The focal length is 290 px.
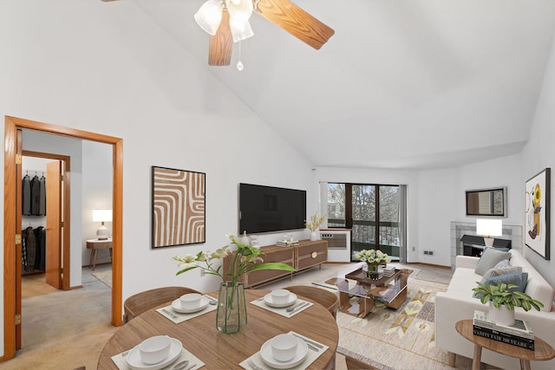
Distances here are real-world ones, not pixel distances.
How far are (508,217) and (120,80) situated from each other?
6.07m

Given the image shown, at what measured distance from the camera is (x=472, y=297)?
2.42 m

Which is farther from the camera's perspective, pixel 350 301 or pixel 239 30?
pixel 350 301

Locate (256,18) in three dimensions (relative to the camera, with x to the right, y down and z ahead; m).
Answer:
(-0.23, -1.83, 3.15)

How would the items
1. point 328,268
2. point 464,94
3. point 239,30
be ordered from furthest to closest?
point 328,268 → point 464,94 → point 239,30

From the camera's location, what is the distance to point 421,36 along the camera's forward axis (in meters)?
2.68

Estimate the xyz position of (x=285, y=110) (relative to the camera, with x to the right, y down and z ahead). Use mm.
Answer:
(132, -1196, 4590)

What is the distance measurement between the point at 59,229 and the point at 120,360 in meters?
4.13

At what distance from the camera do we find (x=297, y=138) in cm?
538

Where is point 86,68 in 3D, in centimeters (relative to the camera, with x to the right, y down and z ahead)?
(-191, -116, 286)

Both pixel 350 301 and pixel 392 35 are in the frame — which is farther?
pixel 350 301

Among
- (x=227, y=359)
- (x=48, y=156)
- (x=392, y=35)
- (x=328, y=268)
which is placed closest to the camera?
(x=227, y=359)

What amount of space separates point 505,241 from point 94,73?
6290 mm

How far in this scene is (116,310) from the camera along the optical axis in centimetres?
298

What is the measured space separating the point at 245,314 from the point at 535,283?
2296 mm

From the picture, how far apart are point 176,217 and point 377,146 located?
344cm

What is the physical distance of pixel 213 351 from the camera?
1.21 metres

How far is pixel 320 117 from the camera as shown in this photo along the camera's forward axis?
4504mm

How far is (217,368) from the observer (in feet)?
3.56

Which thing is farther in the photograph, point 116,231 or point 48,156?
point 48,156

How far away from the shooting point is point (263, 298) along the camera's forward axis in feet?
5.99

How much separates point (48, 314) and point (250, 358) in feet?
11.1

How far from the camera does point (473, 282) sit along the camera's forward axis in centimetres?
327
